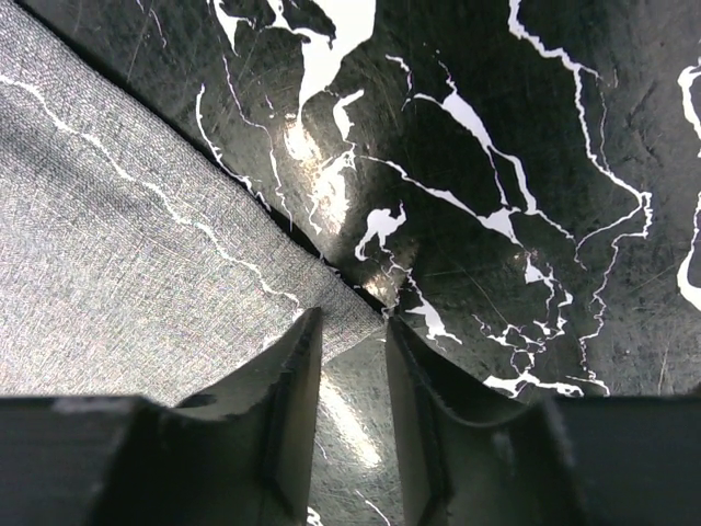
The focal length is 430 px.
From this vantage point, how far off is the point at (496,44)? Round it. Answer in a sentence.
The point at (496,44) is at a depth of 10 centimetres.

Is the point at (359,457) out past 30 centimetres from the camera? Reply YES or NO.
NO

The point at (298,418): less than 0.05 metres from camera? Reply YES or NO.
NO

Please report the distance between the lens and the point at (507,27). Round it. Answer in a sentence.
From where the picture was taken, the point at (507,27) is about 10 centimetres away.

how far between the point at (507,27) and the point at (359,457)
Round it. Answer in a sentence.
In the real scene, the point at (507,27) and the point at (359,457) are separated by 18 centimetres, point to point.

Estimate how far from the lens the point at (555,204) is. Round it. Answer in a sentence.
The distance from the camera to the point at (555,204) is 12 centimetres.

